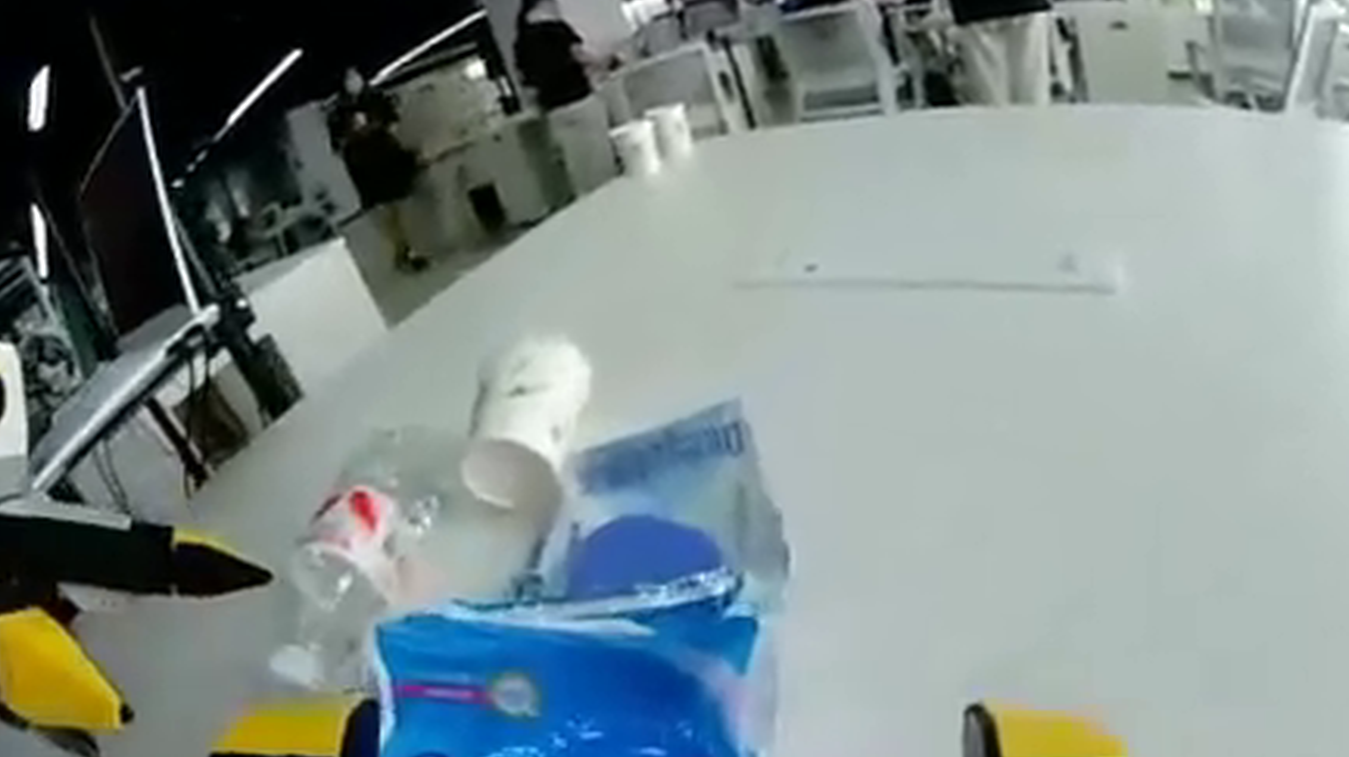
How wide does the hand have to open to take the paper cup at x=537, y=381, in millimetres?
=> 54 millimetres.
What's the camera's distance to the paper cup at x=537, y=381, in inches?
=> 13.9 inches.
